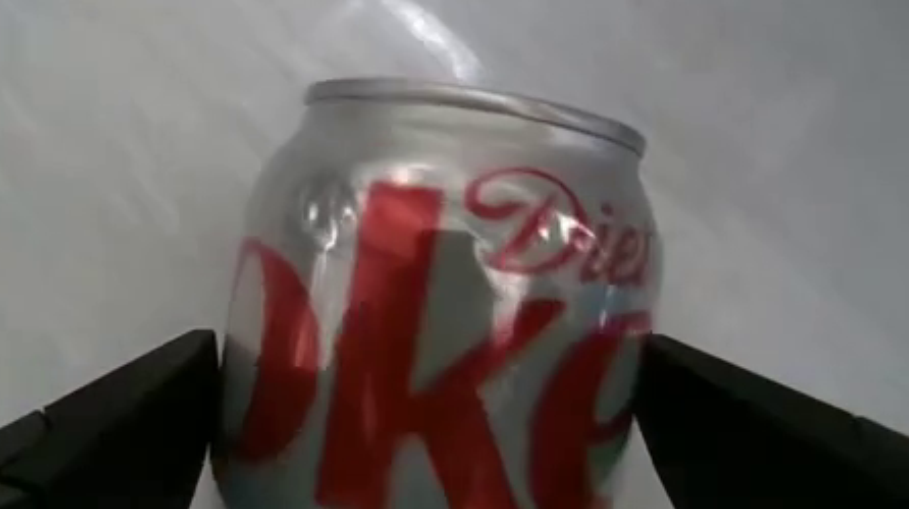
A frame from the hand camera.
**Question:** Aligning with the Diet Coke can near (x=451, y=267). Lateral correction? Vertical correction? Roughly is fine.
**Answer:** Right by 0.00 m, then up by 0.02 m.

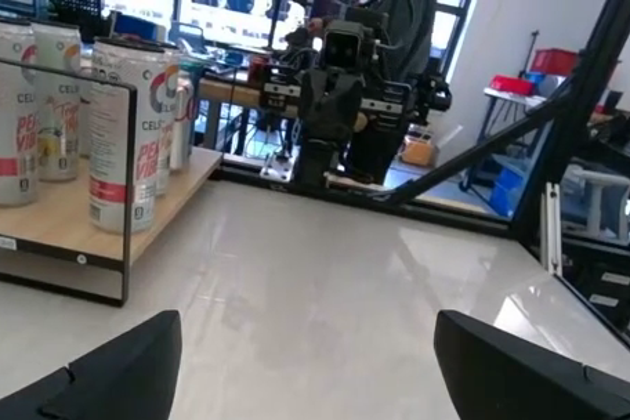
**Question:** Aligning with the red-and-white can near (x=127, y=61). Lateral correction? Vertical correction? Roughly is fine.
**Answer:** Left by 0.12 m, then up by 0.08 m.

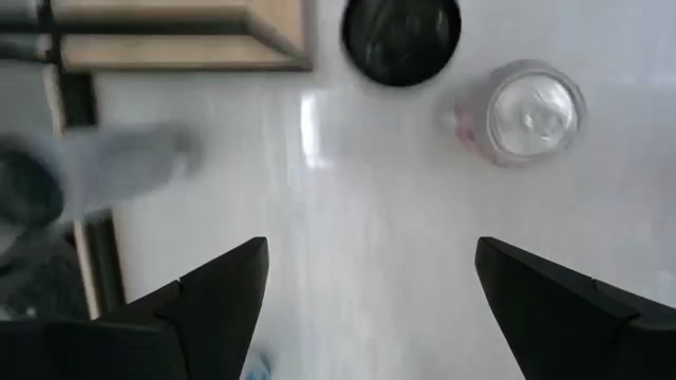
**Question:** Aligning with the silver-topped can near (x=520, y=107). Lateral correction? Vertical correction? Roughly is fine.
**Answer:** Right by 0.11 m, then up by 0.03 m.

